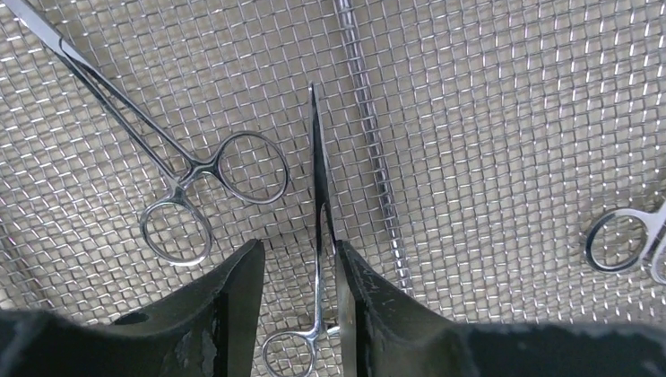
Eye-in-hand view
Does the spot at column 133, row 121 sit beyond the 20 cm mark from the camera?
No
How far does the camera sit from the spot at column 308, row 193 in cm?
14.9 cm
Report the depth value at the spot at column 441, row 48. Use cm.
13.7 cm
